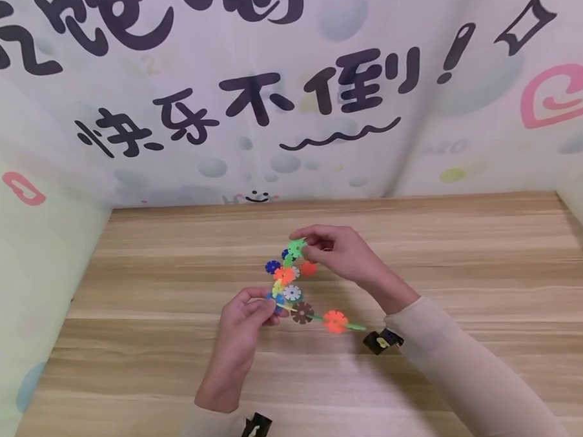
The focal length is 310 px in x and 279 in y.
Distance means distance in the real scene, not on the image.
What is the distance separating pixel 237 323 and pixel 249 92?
0.375 meters

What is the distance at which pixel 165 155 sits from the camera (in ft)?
1.833

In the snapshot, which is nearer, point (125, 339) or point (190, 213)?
point (125, 339)

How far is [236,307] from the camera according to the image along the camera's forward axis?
0.436 meters

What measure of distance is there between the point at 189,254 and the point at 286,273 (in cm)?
27.8

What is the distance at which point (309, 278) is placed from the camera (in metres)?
0.609

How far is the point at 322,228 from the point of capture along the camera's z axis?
0.468 meters

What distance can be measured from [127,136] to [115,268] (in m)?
0.320

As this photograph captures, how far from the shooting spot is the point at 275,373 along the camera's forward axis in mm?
490

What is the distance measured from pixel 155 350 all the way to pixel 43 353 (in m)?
0.209

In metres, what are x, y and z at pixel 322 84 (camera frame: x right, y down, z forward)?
(0.043, -0.215, 0.458)

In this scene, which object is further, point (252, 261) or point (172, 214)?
point (172, 214)

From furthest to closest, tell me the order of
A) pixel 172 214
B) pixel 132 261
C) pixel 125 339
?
pixel 172 214, pixel 132 261, pixel 125 339

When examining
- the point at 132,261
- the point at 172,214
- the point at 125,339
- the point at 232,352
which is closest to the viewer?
the point at 232,352

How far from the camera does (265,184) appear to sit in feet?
2.235

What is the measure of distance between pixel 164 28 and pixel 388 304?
488mm

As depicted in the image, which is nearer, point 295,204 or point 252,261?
point 252,261

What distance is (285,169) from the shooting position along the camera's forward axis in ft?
2.065

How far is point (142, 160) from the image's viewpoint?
563 millimetres

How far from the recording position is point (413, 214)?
0.729 metres

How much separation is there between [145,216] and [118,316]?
0.890 feet

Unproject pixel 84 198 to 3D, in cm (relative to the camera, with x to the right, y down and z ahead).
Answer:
(-42.4, -4.6, 58.3)

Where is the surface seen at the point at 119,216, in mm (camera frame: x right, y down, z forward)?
(-428, -6, 720)
